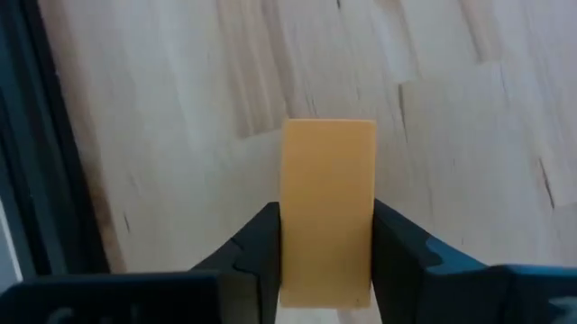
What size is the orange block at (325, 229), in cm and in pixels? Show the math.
Real span ~ 6.0 cm
Edge pixels: (323, 307), (329, 120)
Span in the image = sqrt((329 - 323)**2 + (307 - 120)**2) = 187 px
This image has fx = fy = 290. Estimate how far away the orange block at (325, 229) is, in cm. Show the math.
Distance = focal length * real span / span in the image = 290 * 6.0 / 187 = 9.3 cm
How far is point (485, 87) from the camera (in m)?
0.113
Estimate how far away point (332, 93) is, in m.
0.118
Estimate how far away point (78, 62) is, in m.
0.127
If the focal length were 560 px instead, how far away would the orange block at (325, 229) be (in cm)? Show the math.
Distance = focal length * real span / span in the image = 560 * 6.0 / 187 = 18.0 cm
